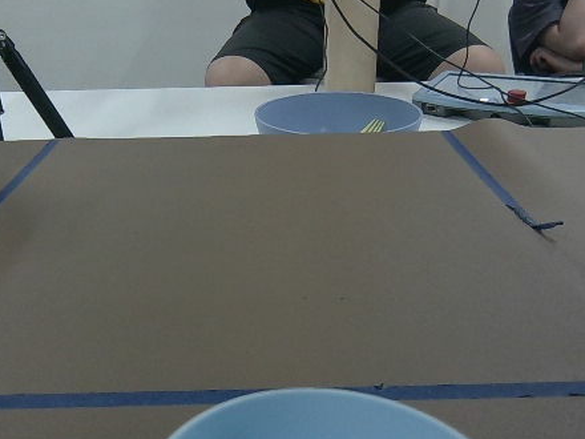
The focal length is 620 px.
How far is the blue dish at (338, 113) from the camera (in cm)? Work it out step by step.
Real size ≈ 19.9 cm
Edges: (254, 113), (422, 113)
Size in pixels = 422 - 254 = 168 px
Depth = focal length · real size / size in pixels = 620 · 19.9 / 168 = 73.4 cm
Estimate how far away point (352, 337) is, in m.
0.325
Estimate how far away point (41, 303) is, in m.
0.359
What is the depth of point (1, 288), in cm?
37.7
